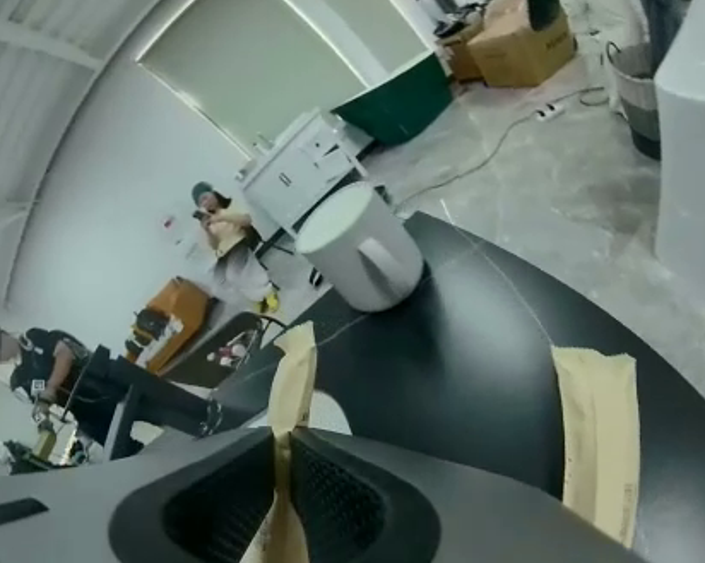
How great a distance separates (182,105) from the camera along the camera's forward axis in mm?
2001

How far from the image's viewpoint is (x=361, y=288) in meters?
0.220

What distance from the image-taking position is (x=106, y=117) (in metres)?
1.681

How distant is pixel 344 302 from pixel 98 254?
3575 mm

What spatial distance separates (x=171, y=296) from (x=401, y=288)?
3.314m

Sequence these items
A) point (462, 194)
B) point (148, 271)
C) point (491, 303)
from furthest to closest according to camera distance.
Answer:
point (148, 271) > point (462, 194) > point (491, 303)

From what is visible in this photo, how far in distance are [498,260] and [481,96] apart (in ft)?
8.995

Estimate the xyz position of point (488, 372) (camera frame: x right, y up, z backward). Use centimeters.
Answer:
(9.1, -5.7, -16.1)

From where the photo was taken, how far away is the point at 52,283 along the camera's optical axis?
200.0cm

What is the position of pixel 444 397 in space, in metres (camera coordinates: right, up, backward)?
(0.064, -0.077, -0.167)

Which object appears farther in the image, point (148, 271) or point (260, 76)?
point (148, 271)

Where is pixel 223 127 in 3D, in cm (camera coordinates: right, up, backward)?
(-128.0, 167.4, -230.5)

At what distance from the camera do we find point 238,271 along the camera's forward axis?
1.823 metres

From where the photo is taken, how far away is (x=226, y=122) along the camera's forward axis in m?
2.293

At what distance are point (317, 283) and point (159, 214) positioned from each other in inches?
82.75

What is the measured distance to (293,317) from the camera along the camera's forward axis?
1.778 m

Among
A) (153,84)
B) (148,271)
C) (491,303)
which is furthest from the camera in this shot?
(148,271)

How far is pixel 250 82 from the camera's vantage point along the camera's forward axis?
2.205 m

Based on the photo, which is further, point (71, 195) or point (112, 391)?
point (71, 195)

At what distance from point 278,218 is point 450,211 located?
161.1cm

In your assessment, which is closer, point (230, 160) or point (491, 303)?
point (491, 303)

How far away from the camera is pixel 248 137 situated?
96.57 inches

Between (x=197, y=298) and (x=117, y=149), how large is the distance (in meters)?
1.966
